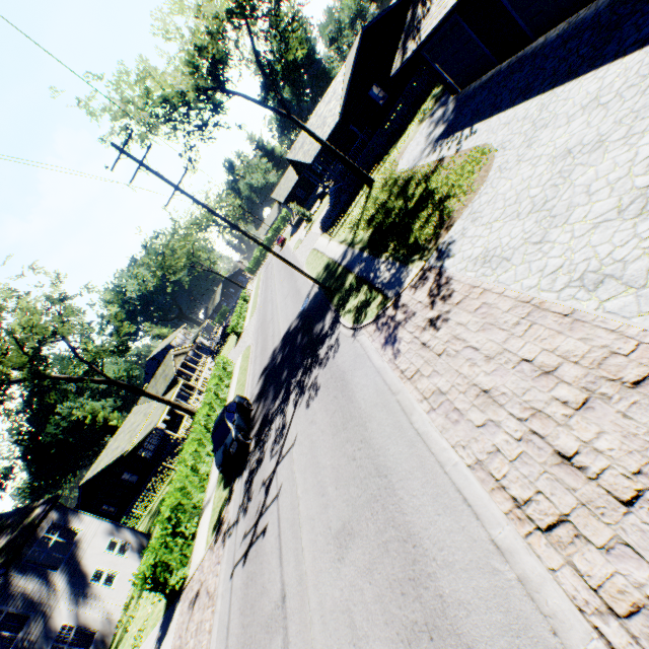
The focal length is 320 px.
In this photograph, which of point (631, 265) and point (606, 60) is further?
point (606, 60)

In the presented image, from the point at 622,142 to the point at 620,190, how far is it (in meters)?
1.42

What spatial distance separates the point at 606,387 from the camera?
445 cm

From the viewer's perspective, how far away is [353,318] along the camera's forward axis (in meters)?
13.2

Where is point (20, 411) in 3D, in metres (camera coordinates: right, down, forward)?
(-62.24, 17.77, 66.50)

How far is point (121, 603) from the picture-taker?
19.9 meters

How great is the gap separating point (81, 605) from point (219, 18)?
3567 cm

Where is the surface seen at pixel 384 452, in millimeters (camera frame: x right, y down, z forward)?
(1400, 2977, 7531)

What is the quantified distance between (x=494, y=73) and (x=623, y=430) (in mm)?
17337

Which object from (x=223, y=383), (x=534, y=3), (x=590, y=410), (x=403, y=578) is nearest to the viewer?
(x=590, y=410)

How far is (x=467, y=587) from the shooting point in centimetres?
459

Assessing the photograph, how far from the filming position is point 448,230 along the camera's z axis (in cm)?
1066

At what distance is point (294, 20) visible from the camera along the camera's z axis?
18000 millimetres

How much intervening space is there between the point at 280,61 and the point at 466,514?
25395 mm

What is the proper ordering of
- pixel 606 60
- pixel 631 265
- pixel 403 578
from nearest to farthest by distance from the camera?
pixel 631 265 < pixel 403 578 < pixel 606 60

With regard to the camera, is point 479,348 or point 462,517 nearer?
point 462,517

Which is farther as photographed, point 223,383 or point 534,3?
point 223,383

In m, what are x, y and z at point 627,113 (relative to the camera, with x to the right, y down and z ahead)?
(6.39, -4.46, 6.85)

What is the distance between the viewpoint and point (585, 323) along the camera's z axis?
17.0 feet

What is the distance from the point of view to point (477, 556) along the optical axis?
15.4 feet

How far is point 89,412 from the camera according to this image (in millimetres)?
59625

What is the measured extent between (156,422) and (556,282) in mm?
38069

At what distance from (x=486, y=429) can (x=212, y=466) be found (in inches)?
714
